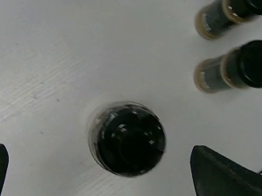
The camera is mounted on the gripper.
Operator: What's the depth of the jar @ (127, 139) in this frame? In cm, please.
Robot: 21.3 centimetres
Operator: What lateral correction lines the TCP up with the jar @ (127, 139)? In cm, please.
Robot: right: 1.7 centimetres
